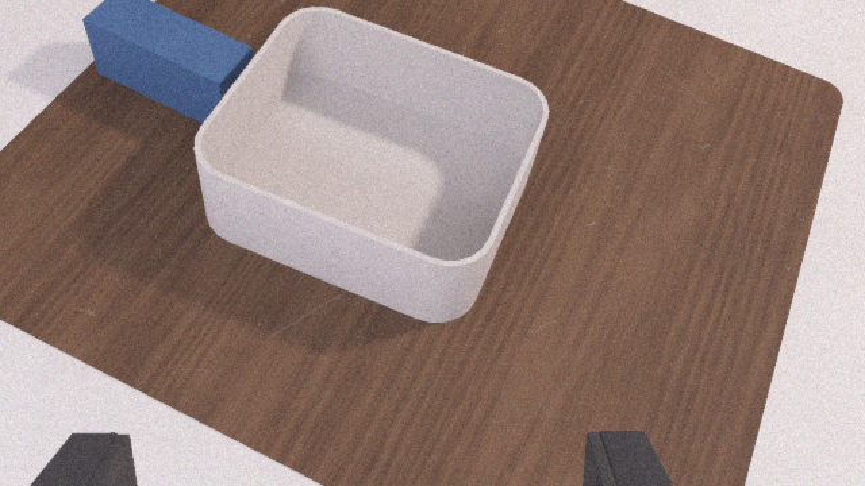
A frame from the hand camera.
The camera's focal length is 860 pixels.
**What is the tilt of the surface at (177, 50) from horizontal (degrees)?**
0

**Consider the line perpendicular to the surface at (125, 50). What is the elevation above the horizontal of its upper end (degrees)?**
0

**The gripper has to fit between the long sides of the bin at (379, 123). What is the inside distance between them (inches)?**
3.4

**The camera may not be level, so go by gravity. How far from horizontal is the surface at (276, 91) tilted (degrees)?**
90

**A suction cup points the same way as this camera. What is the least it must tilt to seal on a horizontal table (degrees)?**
34

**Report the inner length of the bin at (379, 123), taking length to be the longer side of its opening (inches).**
4.0

